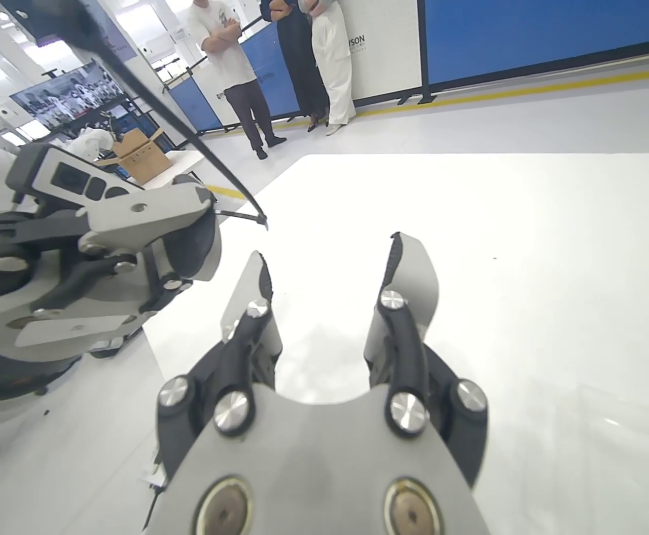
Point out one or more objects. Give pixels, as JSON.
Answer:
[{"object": "zip tie", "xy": [164, 111]}]

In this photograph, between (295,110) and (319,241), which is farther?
(295,110)

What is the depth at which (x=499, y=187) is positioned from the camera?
32.4 cm

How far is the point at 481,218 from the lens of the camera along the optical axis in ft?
0.995

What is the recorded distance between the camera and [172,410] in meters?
0.061

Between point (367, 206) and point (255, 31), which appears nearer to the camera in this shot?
point (367, 206)

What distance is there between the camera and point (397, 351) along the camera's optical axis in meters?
0.070

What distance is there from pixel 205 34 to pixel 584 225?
8.293 feet

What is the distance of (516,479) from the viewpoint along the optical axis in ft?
0.525

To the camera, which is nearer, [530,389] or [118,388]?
[530,389]

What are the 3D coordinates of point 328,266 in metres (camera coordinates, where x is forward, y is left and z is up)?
(0.344, 0.020, -0.025)

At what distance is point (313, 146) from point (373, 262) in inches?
90.10

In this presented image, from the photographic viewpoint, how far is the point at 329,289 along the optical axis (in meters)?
0.319

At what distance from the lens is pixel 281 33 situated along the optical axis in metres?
2.107

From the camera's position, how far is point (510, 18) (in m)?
1.533

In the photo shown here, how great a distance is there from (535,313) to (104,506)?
1542mm

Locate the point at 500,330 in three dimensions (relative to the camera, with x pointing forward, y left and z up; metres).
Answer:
(0.219, -0.154, -0.078)

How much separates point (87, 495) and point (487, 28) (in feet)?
11.138
